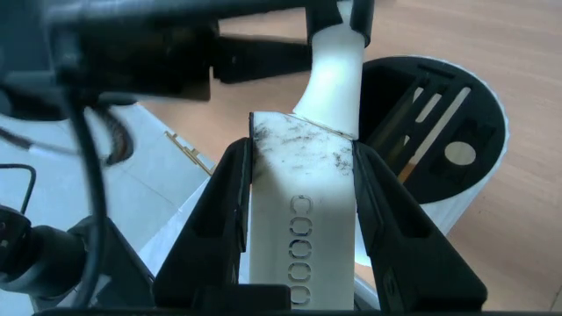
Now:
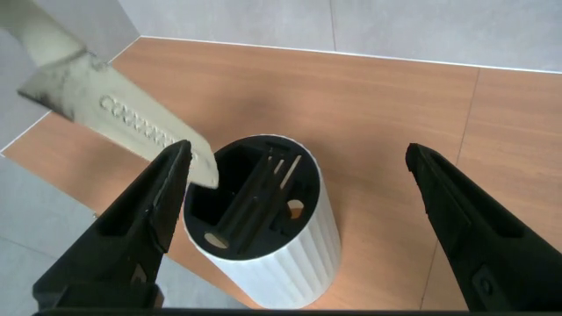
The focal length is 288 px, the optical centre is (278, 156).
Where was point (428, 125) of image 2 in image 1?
out of view
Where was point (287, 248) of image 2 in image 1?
[452, 201]
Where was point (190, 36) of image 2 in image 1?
out of view
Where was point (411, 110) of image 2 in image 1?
out of view
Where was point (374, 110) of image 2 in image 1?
[511, 60]
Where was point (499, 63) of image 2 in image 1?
out of view
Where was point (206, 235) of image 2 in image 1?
hidden
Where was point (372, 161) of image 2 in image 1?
hidden
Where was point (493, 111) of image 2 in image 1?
out of view
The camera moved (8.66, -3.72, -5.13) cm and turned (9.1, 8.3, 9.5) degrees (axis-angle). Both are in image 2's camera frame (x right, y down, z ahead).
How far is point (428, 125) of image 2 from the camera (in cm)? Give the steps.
In image 1: out of view, so can't triangulate
Estimated depth ≈ 52.4 cm
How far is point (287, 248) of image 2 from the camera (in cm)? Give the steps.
In image 1: (452, 201)
Lens distortion: small
With the camera's turn undone = (452, 201) rotated by (-9.1, -8.3, -9.5) degrees = (412, 219)
Disparity in x = 412 - 287 = 125 px
Pixels from centre = 412 - 278 = 134 px
Depth = (focal length * move right - pixels from centre * move ahead) / disparity = (288 * 8.66 - 134 * (-5.13)) / 125 = (2494.08 - (-687.42)) / 125 = 3181.5 / 125 = 25.5 cm
